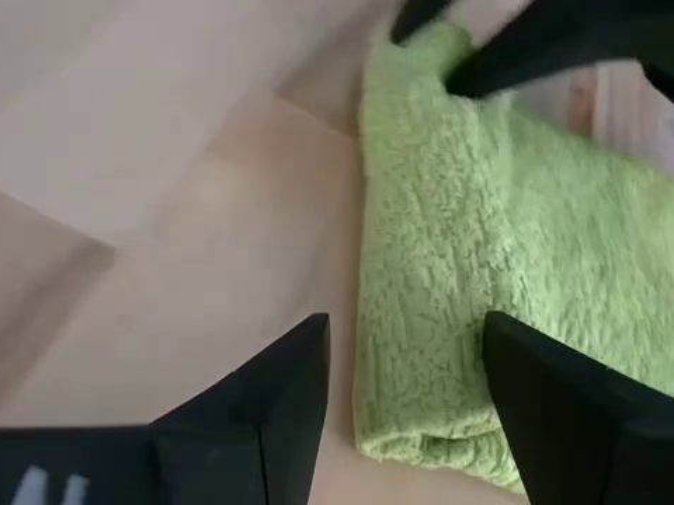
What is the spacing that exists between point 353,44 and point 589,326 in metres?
0.134

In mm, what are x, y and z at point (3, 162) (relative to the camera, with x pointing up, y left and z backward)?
(22, 82, -117)

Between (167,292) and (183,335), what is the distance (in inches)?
0.47

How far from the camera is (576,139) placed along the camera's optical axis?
178 millimetres

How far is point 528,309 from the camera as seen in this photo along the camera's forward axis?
123 mm

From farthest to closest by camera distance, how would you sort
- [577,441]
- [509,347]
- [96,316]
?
[96,316], [509,347], [577,441]

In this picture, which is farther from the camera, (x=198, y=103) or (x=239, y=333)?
(x=198, y=103)

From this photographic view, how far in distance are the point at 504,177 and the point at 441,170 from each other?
3.1 centimetres

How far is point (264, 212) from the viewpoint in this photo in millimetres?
134

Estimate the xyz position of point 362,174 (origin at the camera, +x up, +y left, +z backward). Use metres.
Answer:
(0.026, -0.009, -0.153)

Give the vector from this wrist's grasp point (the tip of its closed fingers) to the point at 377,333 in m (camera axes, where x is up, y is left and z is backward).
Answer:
(-0.002, 0.007, -0.008)

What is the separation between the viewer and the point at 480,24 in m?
0.205

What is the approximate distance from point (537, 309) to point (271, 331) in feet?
0.251

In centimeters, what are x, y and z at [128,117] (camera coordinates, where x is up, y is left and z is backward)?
(3.9, 5.9, -13.4)

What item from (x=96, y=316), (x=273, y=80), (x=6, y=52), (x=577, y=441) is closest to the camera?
(x=577, y=441)

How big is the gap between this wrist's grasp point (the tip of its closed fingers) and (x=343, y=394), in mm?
26

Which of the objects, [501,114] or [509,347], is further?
[501,114]

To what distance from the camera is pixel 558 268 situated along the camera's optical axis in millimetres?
148

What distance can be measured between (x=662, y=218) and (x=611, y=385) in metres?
0.147

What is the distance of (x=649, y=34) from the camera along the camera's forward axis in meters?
0.136

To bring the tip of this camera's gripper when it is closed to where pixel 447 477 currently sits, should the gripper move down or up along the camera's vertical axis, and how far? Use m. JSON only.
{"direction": "down", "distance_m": 0.040}

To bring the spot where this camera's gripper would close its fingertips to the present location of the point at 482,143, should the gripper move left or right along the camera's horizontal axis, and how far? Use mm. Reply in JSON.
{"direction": "right", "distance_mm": 29}

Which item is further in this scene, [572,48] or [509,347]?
[572,48]

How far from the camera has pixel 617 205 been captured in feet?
0.562

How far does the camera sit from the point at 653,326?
153mm

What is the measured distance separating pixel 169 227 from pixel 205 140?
3.1 cm

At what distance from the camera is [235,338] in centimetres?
11.6
